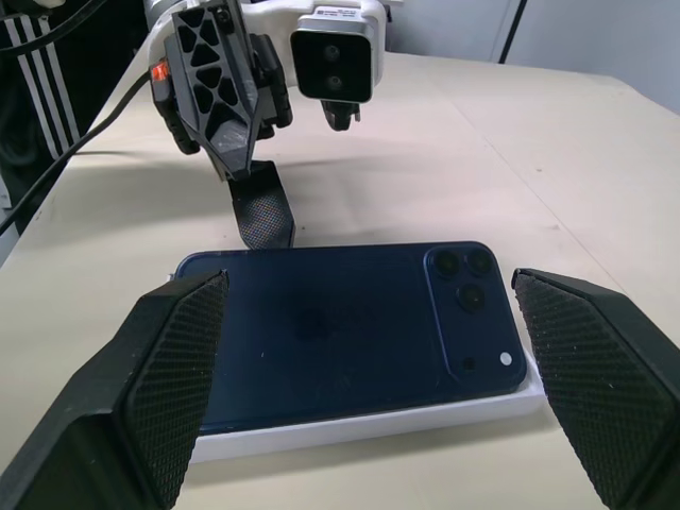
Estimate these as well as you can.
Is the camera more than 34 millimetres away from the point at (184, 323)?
yep
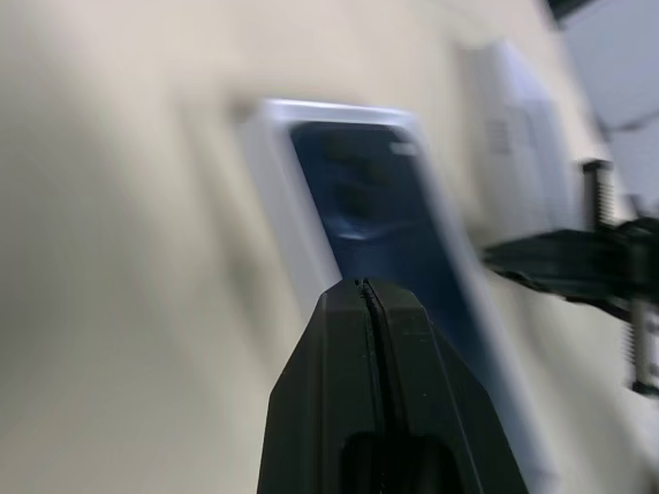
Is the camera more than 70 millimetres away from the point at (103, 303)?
yep
